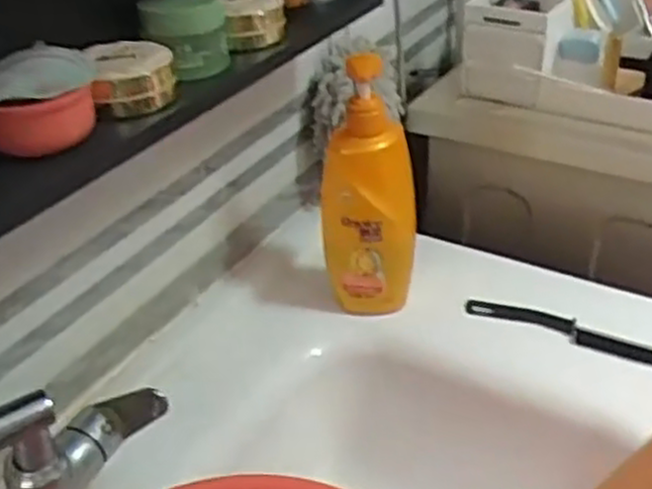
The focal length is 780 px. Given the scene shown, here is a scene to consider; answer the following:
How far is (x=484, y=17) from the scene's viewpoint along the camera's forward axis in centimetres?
84.5

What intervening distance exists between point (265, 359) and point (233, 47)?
0.983 feet

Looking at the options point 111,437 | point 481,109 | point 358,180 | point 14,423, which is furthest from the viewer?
point 481,109

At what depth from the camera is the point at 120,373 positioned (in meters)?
0.69

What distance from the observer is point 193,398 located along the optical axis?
2.298 ft

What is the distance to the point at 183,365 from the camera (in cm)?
71.1

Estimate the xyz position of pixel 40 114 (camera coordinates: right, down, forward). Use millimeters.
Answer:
(-166, -76, 456)

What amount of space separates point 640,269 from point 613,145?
14.1cm

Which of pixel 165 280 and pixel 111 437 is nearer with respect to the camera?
pixel 111 437

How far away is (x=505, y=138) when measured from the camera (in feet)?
2.84

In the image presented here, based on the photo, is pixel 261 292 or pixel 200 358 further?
pixel 261 292

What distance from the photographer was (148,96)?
0.52 metres

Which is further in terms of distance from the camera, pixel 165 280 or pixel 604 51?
pixel 604 51

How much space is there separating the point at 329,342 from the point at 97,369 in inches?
8.78

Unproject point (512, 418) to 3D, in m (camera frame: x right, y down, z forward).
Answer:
(0.173, 0.162, 0.725)

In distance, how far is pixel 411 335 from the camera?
77.9 cm

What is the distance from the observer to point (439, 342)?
773mm

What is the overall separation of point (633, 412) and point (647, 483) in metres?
0.43

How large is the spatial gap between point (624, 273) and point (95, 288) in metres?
0.57

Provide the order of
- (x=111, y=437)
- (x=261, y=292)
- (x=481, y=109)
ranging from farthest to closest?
(x=481, y=109), (x=261, y=292), (x=111, y=437)

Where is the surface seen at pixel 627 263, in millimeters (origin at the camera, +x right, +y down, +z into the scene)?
(334, 21, 864)

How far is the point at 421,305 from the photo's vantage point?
2.622ft

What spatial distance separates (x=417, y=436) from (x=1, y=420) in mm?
386
